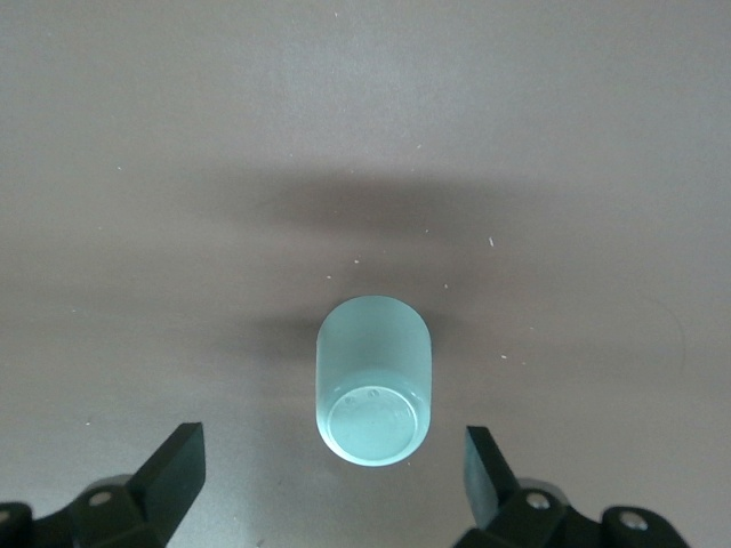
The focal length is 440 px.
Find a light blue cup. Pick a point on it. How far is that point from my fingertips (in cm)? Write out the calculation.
Where the fingertips would meet: pixel (339, 436), depth ~ 16.4 cm
Light blue cup: pixel (374, 341), depth ~ 23.7 cm
Ahead = object depth - fingertip depth = 23.7 - 16.4 = 7.3 cm
Right of the fingertips ~ 1.4 cm
Down from the fingertips ~ -2.4 cm
Distance = sqrt(ahead**2 + right**2 + down**2) = sqrt(7.3**2 + 1.4**2 + (-2.4)**2) = 7.8 cm
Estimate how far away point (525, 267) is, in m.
0.277
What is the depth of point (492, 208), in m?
0.266
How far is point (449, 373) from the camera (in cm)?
30.1
